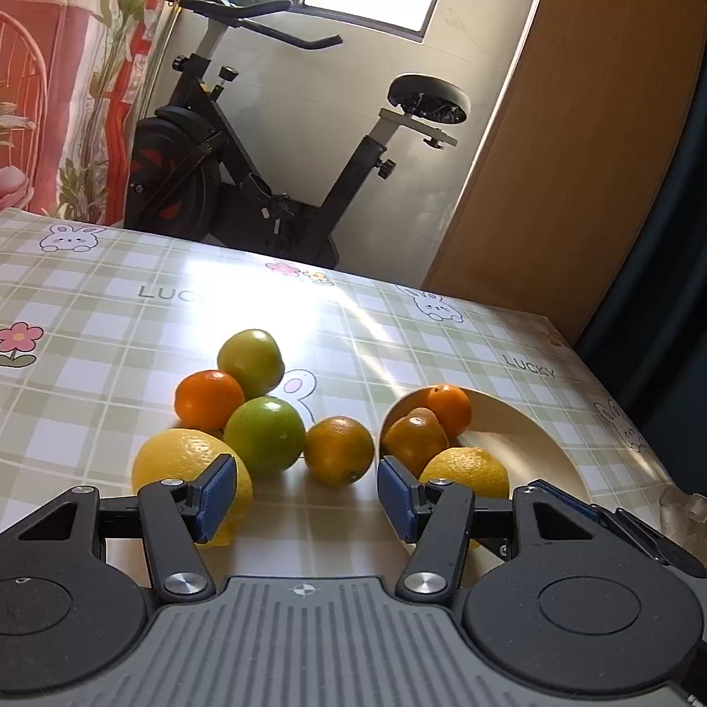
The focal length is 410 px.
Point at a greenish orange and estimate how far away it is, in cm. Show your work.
Location: (339, 450)
Opposite edges: (307, 465), (371, 435)
Apparent size = sqrt((371 - 307)^2 + (465 - 435)^2) = 71 px
True size ≈ 4.1 cm
Distance = focal length * true size / apparent size = 410 * 4.1 / 71 = 23.7 cm
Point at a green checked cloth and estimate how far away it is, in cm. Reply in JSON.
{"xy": [41, 413], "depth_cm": 21.9}
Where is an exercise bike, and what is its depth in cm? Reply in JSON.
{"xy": [237, 152], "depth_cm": 99.1}
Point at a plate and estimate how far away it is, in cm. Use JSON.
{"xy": [531, 451], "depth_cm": 30.5}
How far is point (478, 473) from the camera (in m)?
0.199
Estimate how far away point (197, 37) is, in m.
1.039
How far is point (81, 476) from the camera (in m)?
0.198
